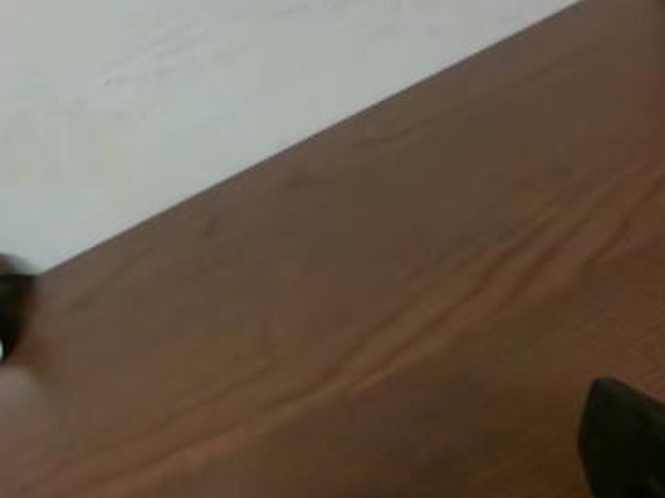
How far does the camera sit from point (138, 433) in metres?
0.356

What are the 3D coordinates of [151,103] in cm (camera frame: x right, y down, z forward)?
(-17.6, -14.1, 55.5)

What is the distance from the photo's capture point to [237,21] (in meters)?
0.547

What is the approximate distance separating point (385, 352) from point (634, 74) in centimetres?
31.9

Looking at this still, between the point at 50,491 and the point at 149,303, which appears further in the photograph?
the point at 149,303

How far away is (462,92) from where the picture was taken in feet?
1.865

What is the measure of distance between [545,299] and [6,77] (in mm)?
484

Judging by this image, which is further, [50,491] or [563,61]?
[563,61]

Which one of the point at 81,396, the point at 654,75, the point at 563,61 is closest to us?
the point at 81,396

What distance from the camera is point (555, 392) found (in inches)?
11.23

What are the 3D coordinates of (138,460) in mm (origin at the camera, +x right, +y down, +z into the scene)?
(-112, 122, 338)

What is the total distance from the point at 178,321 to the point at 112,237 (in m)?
0.212

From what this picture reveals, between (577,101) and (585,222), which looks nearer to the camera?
(585,222)

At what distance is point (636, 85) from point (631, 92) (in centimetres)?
1.2

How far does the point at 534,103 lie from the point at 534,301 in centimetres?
23.4

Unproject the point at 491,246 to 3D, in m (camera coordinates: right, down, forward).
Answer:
(0.097, -0.002, 0.379)

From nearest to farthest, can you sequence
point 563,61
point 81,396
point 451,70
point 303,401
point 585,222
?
point 303,401 < point 585,222 < point 81,396 < point 563,61 < point 451,70

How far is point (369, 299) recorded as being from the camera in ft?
1.249

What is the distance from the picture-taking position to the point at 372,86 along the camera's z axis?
614 mm

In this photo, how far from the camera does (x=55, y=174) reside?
0.559m

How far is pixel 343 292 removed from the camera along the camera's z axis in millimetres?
394

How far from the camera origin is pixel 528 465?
26.1 cm

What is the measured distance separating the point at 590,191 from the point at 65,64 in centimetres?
44.8
